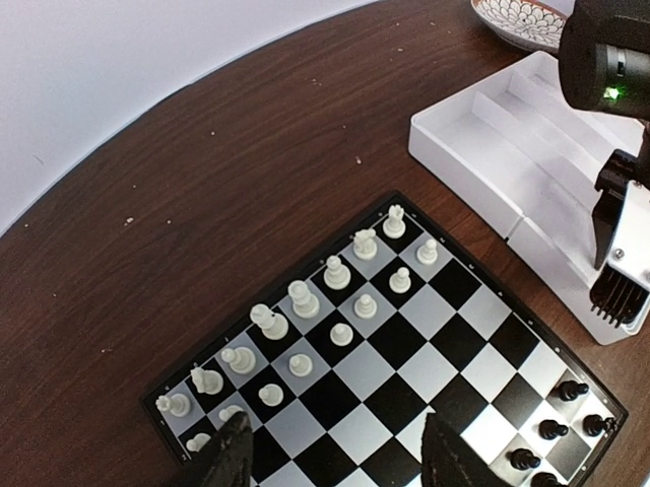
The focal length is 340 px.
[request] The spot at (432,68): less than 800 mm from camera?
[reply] Yes
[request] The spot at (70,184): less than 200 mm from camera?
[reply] No
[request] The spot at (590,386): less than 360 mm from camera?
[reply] Yes
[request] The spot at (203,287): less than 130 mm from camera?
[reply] No
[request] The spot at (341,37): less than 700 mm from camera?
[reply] Yes
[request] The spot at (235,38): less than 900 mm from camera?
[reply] Yes
